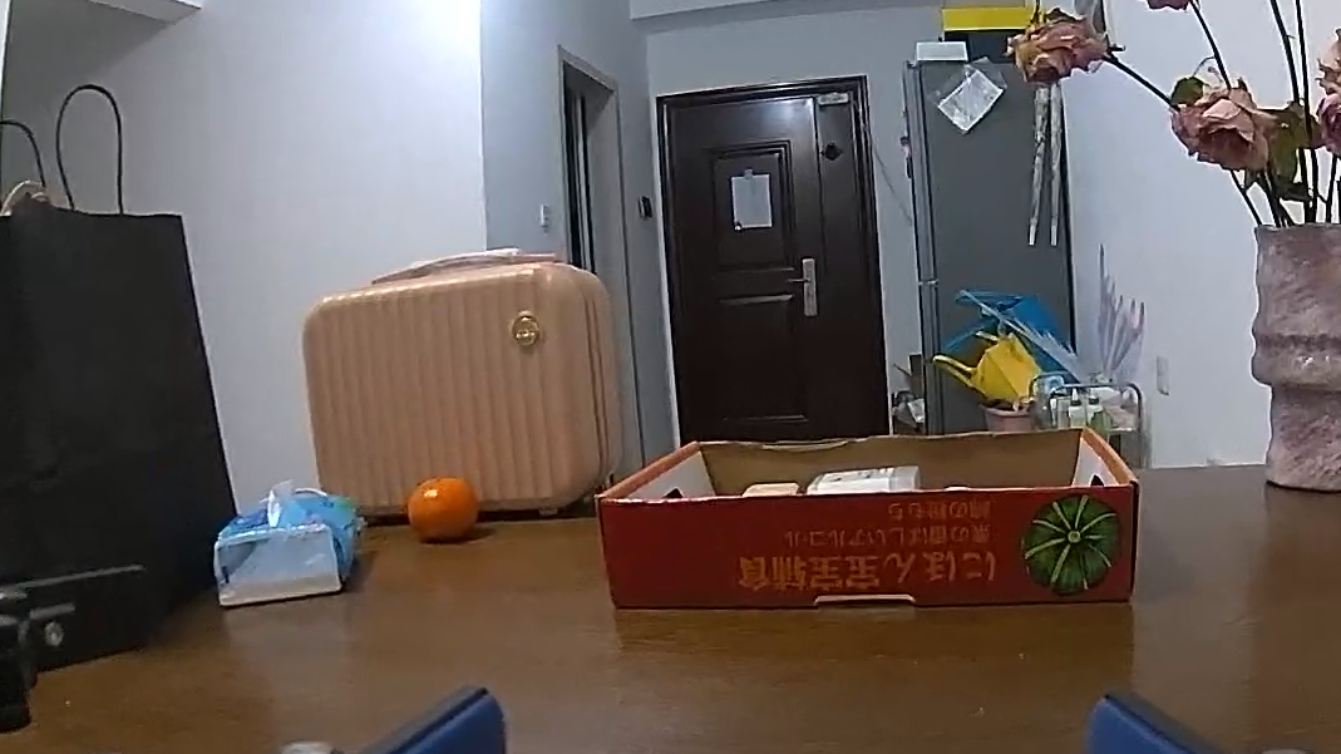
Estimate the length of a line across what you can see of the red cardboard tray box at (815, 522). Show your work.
True span ~ 32.3 cm
Opposite edges: (601, 527), (1136, 515)
Span in pixels = sqrt((1136 - 601)**2 + (527 - 515)**2) = 535 px
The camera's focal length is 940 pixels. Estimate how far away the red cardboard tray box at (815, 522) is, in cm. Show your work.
Depth = focal length * true span / span in pixels = 940 * 32.3 / 535 = 56.8 cm
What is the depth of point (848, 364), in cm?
513.0
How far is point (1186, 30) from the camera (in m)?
1.597
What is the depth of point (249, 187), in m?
2.993
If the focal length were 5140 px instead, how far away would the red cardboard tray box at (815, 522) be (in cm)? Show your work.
Depth = focal length * true span / span in pixels = 5140 * 32.3 / 535 = 310.3 cm
